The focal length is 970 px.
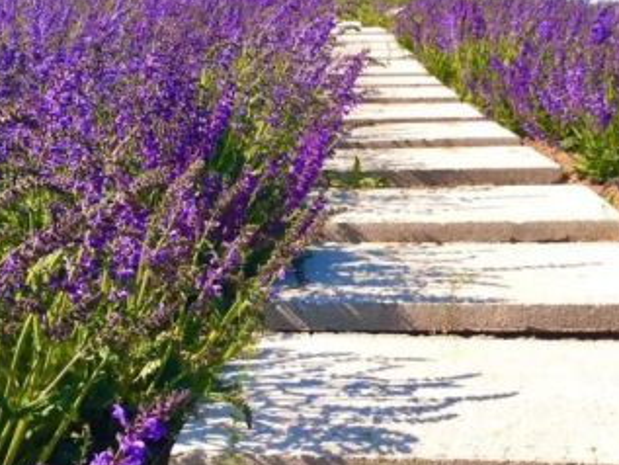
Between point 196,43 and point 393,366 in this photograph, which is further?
point 196,43

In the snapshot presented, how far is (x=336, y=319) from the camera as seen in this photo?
277 centimetres

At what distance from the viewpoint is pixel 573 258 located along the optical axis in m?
3.19

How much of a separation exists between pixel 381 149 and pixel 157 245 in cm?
288

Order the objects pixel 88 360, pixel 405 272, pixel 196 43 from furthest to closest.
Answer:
pixel 196 43, pixel 405 272, pixel 88 360

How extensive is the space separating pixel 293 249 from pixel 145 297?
450mm

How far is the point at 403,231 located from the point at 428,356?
3.66ft

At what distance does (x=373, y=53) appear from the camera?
11.0 metres

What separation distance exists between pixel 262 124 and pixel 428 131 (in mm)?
1815

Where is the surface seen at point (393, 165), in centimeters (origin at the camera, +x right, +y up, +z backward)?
(40, 32, -460)

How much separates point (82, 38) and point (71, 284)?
3272mm

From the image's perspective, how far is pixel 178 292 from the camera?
2.28 metres

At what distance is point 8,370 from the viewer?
1.96 metres

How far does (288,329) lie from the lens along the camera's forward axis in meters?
2.80

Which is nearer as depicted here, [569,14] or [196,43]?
[196,43]

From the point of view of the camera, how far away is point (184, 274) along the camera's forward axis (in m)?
2.10

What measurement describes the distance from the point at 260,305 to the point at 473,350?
22.9 inches

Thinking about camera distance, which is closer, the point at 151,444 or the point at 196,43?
the point at 151,444

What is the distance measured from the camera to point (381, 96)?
7.02 metres

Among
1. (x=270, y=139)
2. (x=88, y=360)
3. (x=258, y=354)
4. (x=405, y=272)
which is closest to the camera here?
(x=88, y=360)

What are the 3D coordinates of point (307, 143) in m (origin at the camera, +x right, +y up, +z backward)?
(-0.01, 0.32, -3.43)

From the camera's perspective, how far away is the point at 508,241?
3.53m

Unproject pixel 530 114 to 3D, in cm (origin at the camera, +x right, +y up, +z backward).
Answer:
(134, 72, -580)
